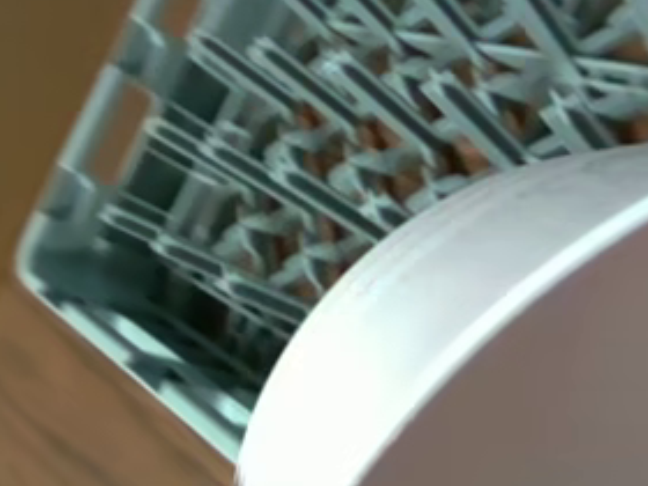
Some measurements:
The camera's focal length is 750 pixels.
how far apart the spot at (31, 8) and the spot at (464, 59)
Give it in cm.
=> Approximately 37.1 centimetres.
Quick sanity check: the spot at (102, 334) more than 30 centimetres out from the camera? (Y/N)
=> Y.
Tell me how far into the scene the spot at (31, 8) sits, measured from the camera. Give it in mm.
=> Approximately 584 millimetres.
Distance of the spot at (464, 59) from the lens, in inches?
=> Approximately 15.5 inches.
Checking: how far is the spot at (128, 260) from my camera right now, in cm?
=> Approximately 46.3 centimetres.
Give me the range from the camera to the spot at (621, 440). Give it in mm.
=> Approximately 139 millimetres.
